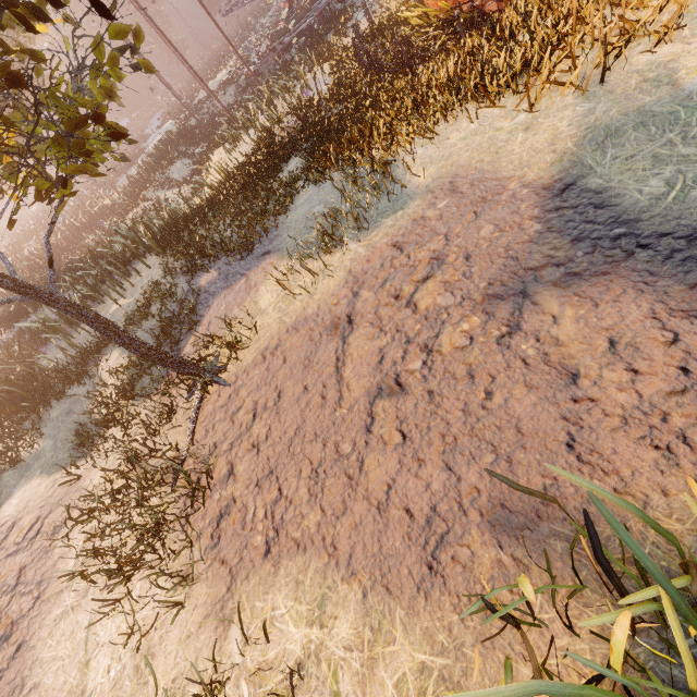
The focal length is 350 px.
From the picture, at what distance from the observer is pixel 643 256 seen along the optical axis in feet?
9.47

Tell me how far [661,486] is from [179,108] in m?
52.3

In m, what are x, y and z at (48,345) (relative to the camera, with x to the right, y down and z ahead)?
(-9.69, -0.09, 11.25)

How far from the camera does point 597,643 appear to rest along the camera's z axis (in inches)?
77.9

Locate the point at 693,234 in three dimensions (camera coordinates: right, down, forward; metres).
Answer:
(2.73, -0.90, 2.76)

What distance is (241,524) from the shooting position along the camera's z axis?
3.85 m

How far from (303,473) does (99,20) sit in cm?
10178

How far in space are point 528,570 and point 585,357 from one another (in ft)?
5.29

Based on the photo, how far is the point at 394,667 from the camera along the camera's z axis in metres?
2.44

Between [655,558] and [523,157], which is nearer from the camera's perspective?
[655,558]

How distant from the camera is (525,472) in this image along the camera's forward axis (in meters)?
2.60

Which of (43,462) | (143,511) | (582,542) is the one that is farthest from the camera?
(43,462)

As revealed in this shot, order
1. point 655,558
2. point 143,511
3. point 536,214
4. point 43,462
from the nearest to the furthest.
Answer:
1. point 655,558
2. point 536,214
3. point 143,511
4. point 43,462

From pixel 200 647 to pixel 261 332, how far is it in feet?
12.7

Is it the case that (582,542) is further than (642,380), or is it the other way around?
(642,380)

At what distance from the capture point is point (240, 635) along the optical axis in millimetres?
3168

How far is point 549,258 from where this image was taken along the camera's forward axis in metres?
3.37

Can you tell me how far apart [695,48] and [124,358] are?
10.1 m

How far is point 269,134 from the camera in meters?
12.8

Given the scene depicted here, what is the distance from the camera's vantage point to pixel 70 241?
2525 centimetres

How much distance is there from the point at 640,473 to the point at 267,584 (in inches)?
126

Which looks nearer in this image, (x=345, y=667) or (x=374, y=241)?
(x=345, y=667)

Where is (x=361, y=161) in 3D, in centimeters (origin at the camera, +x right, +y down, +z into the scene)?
(24, -354, 660)
